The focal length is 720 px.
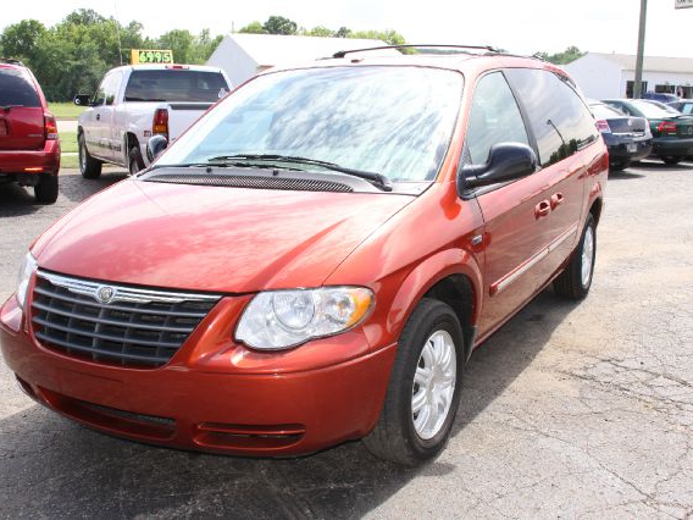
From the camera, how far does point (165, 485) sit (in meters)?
3.04

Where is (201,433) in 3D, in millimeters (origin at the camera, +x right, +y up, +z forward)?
(-522, -628, 2594)

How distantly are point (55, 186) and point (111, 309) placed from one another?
7842 mm

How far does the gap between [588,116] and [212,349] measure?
434 centimetres

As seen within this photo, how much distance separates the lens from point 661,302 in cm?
579

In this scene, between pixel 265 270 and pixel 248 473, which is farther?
pixel 248 473

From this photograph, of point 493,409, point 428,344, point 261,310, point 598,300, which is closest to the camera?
point 261,310

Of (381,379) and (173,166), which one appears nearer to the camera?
(381,379)

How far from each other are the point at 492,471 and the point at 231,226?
1.56 m

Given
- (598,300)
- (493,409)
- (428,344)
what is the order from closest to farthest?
(428,344), (493,409), (598,300)

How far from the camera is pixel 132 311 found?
2.61 m

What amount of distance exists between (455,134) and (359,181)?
1.93 ft

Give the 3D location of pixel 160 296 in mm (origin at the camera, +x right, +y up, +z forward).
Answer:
(-667, -129, 2580)

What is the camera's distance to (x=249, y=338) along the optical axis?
99.5 inches

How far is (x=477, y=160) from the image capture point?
3689 mm

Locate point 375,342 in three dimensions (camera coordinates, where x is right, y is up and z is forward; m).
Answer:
(0.11, -0.31, 2.66)

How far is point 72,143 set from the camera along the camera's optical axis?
19.9 meters

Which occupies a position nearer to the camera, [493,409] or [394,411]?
[394,411]

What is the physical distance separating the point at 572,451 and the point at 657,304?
2827 mm

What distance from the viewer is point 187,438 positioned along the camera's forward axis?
8.54 feet

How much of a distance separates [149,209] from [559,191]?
2.63 m

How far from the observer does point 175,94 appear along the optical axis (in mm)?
11071

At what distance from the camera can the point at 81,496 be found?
293cm
